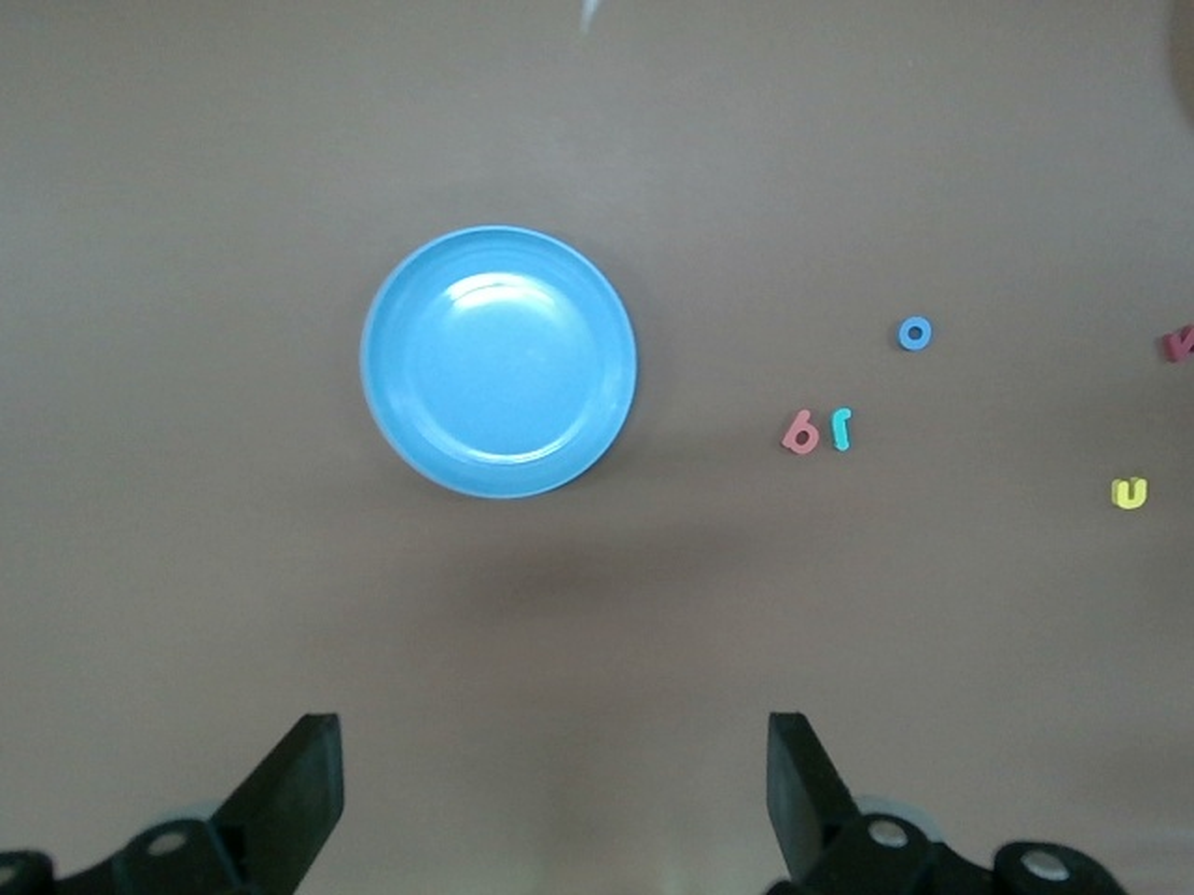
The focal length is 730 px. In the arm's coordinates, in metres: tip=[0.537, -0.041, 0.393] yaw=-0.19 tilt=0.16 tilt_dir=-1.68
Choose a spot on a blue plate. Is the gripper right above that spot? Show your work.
Blue plate: at (499, 364)
Where the gripper would land: (581, 411)
Error right in the image: about -0.061 m
Error up in the image: about 0.037 m
Image right, in the arm's axes = (cos(yaw), sin(yaw)) = (cos(-0.19), sin(-0.19)) = (0.982, -0.189)
Image up, in the arm's axes = (-sin(yaw), cos(yaw)) = (0.189, 0.982)
Move = error right * image right + error up * image up = -0.061 * (0.982, -0.189) + 0.037 * (0.189, 0.982) = (-0.053, 0.048) m
New position = tip + move = (0.537, -0.041) + (-0.053, 0.048) = (0.484, 0.007) m
Distance to move = sqrt((-0.053)^2 + 0.048^2) = 0.072 m
Lined up (within 0.02 m)? 0.072 >= 0.02, so no
